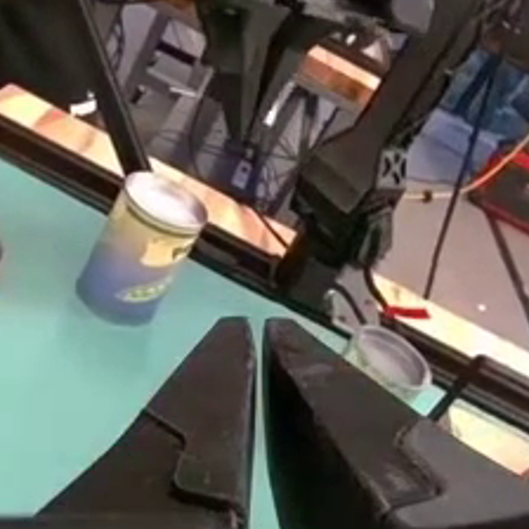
How long is the blue-labelled can in actual size? [inches] Tell me briefly. Answer: Looks like 5 inches.
5.2 inches: is the blue-labelled can wider than that? Answer: No.
How far does the camera sit from the blue-labelled can? [inches] Tell me briefly. Answer: Estimated at 22 inches.
